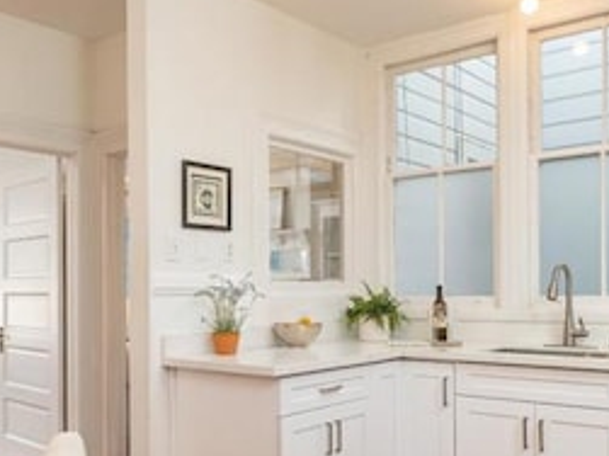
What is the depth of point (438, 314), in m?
3.900
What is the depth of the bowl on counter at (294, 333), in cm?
351.4
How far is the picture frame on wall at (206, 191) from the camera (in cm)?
329.9
